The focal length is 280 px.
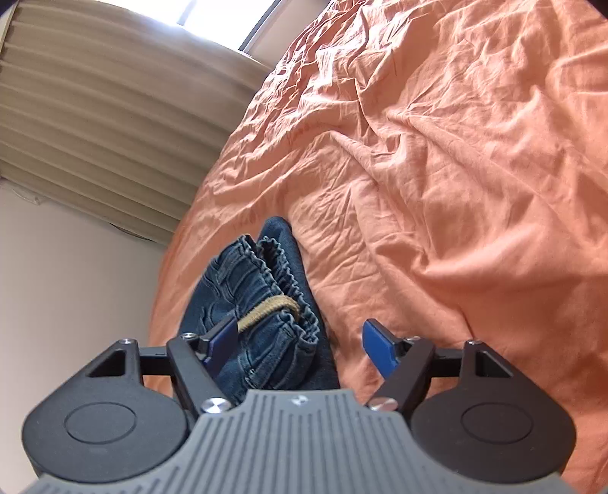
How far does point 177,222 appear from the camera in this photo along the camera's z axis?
185.3 centimetres

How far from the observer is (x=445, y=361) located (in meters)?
0.084

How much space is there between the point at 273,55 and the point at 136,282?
163.6 centimetres

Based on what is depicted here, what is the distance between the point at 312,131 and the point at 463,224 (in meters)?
0.278

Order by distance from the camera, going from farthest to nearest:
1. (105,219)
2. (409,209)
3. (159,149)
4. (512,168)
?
(105,219), (159,149), (409,209), (512,168)

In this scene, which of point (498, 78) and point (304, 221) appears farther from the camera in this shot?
point (304, 221)

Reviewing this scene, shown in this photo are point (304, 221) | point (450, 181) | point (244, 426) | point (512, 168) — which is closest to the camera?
point (244, 426)

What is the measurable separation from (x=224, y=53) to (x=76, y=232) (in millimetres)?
1510

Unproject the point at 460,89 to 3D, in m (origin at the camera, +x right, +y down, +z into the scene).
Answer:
(0.122, -0.127, 0.164)

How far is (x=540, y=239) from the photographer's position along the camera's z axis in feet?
0.302

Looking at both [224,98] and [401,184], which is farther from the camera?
[224,98]

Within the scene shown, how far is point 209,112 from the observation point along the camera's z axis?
54.92 inches

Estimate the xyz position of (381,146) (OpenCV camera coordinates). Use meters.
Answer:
(0.075, -0.100, 0.241)

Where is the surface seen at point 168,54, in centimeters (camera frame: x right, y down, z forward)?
(-70.2, -106.0, 110.0)

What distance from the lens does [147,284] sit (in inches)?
66.15

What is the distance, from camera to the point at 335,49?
381mm

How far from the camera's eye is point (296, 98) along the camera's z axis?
0.509m

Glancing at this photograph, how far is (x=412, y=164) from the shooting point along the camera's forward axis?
174 mm

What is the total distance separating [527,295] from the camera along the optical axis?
9.3 cm

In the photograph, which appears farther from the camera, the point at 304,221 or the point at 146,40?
the point at 146,40

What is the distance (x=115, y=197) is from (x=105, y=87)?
76.7 cm

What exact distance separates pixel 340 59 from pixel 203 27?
1487 millimetres

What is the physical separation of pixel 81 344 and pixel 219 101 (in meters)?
1.541
